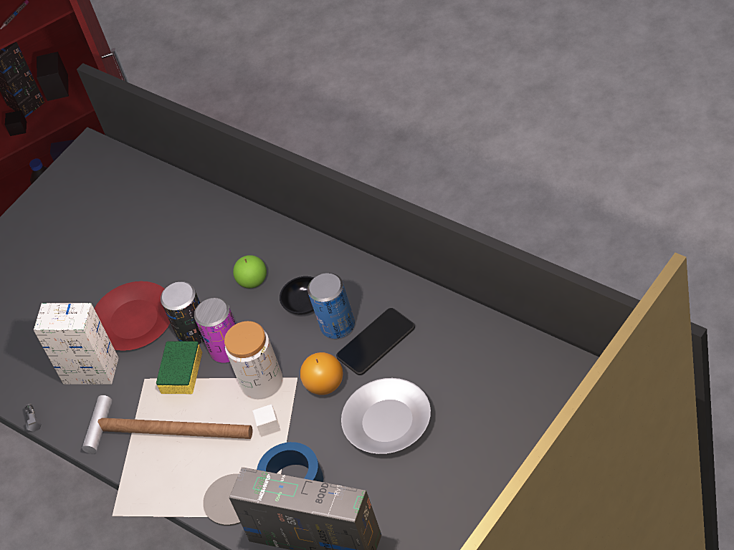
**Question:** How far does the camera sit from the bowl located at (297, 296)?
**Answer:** 3.33 meters

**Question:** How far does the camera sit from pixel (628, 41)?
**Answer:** 4.63 meters

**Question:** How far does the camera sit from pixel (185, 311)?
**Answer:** 3.22 meters

